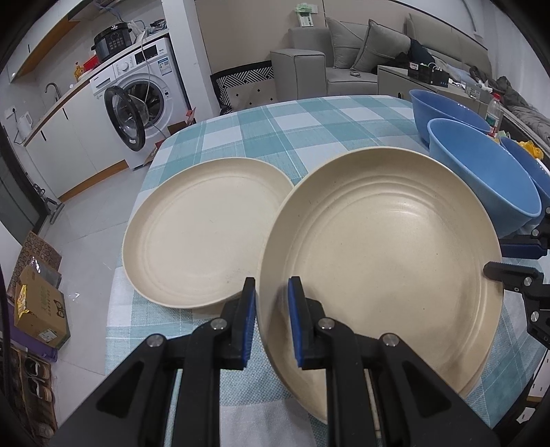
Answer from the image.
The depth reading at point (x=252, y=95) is 5.3 ft.
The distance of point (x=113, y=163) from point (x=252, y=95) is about 4.5 ft.
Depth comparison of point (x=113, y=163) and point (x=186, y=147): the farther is point (x=113, y=163).
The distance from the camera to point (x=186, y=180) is 0.9 ft.
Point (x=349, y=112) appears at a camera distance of 1.3 ft.
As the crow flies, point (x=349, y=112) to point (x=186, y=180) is 1.2 ft.
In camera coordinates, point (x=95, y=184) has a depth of 4.7 ft.
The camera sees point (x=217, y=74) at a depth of 4.5 ft.
